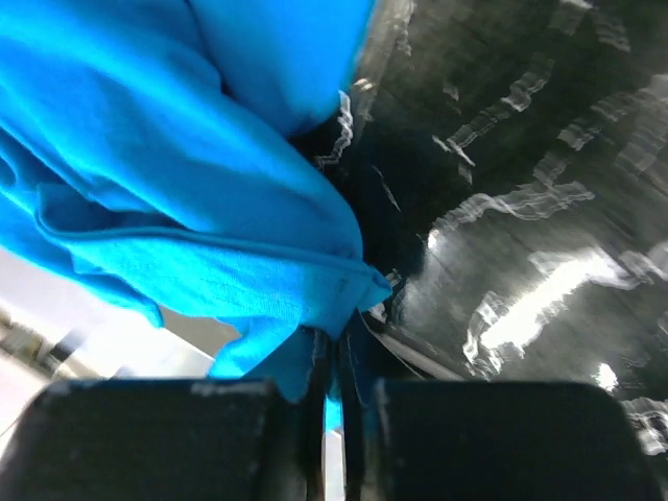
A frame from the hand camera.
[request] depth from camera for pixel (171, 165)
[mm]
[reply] 109 millimetres
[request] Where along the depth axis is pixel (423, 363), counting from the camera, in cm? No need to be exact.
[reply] 19 centimetres
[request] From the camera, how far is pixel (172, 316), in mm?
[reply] 296 millimetres
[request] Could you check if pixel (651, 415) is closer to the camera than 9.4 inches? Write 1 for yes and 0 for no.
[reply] 1
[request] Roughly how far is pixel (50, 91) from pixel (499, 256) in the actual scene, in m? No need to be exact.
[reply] 0.13 metres
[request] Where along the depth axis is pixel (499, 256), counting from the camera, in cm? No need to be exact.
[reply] 13 centimetres
